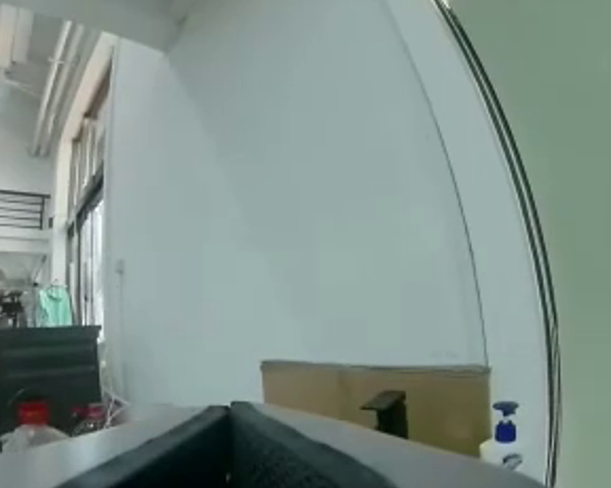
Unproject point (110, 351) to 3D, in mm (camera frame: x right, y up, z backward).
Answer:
(-1385, -805, -1973)

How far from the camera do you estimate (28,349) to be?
993mm

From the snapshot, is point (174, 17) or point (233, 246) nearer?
point (233, 246)

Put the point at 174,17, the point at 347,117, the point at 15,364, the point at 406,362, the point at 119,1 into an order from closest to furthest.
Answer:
the point at 406,362, the point at 347,117, the point at 15,364, the point at 119,1, the point at 174,17

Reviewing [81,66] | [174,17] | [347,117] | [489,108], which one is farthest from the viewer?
[81,66]

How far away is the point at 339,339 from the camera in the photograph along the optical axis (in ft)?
2.621

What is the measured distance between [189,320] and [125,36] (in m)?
1.573

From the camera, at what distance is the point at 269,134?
101.4cm

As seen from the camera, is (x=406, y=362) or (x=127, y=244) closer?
(x=406, y=362)

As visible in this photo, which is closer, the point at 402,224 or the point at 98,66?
the point at 402,224

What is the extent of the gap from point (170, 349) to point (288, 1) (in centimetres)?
154.8

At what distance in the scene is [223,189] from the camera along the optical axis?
116.4 centimetres

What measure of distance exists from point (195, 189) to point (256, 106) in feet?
1.513

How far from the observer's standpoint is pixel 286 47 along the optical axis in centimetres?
97.9

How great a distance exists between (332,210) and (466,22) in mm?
641

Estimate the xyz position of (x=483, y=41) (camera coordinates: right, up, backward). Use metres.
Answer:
(0.485, 0.518, -0.740)

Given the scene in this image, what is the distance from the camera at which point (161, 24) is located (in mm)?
1416

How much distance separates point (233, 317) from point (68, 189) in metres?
5.545

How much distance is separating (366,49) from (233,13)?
2.553 feet

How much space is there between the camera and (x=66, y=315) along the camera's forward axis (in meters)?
3.824

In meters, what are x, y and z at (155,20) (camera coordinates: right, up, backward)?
(-0.747, 1.223, -1.380)

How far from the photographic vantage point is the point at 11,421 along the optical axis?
0.843 meters

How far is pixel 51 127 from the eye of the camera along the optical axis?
4.495m
